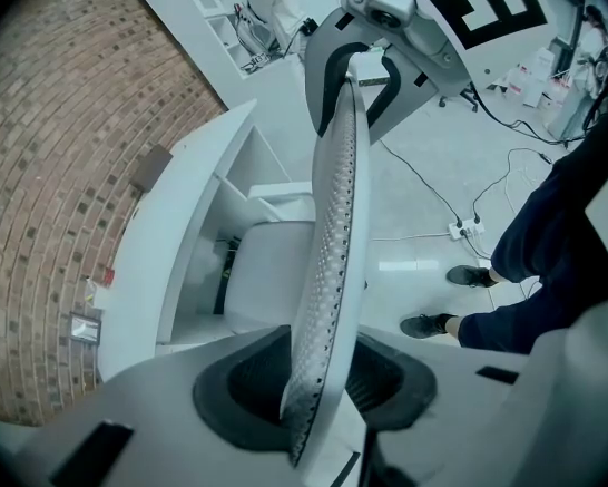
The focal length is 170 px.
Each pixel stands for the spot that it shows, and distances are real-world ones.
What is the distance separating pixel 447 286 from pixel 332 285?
0.91m

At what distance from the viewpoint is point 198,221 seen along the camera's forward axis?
0.42 meters

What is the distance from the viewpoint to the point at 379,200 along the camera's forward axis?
0.95m

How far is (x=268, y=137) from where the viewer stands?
127.6 cm

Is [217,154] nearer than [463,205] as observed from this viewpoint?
Yes

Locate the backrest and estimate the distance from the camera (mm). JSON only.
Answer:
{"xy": [333, 207], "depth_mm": 99}

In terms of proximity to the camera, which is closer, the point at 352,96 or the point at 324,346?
the point at 324,346

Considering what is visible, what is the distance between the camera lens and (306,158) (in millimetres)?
1330

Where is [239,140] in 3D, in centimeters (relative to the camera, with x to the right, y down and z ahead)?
(-23.1, -36.8, 53.2)

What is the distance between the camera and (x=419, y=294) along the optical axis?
2.288 feet

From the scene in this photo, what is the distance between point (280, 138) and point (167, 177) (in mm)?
1026

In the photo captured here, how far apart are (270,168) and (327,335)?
0.89m

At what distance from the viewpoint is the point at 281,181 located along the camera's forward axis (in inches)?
35.91

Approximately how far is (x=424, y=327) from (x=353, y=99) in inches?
33.23

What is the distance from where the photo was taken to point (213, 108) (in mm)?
953

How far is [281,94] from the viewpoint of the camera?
0.91m

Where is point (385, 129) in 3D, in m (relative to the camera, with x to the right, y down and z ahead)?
(0.071, -0.100, 0.122)

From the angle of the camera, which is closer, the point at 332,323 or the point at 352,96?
the point at 332,323
